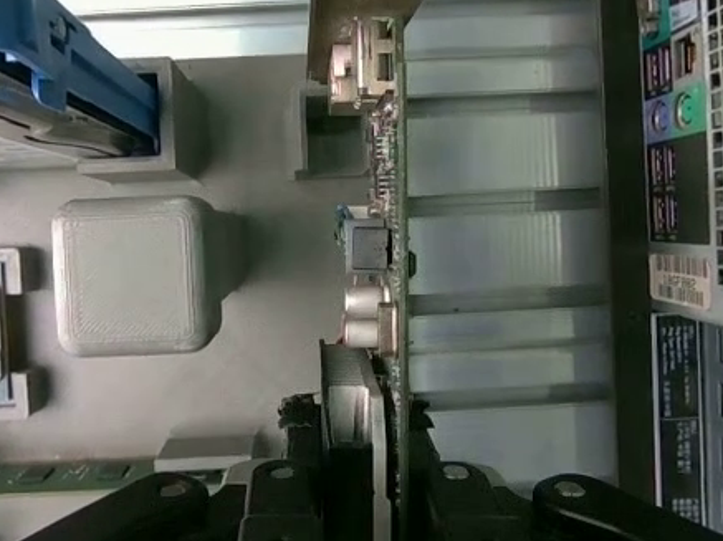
Prompt: Which one is more distant from the lens: the dark round fan near 353,402 or pixel 224,416? Use a full sentence.
Response: Of the dark round fan near 353,402 and pixel 224,416, the more distant from the viewpoint is pixel 224,416.

Prompt: Tell me how far into the scene pixel 627,257 sits, measured from the camera. A rough figure will do. Tell me briefly.
Response: Pixel 627,257 lies at roughly 10 in from the camera.

Prompt: What depth does the camera see pixel 674,426 at? A rough figure will do. Tell me briefly.
Response: Pixel 674,426 sits 10 in from the camera.

Prompt: Does pixel 201,467 or pixel 561,397 sit farther from the camera? Use a full sentence.
Response: Between pixel 201,467 and pixel 561,397, the one lying at greater depth is pixel 561,397.

Prompt: How far into the scene is pixel 275,394, counting from the camera? A rough figure will do. Tell me briefly.
Response: Pixel 275,394 appears at a camera distance of 10 in.

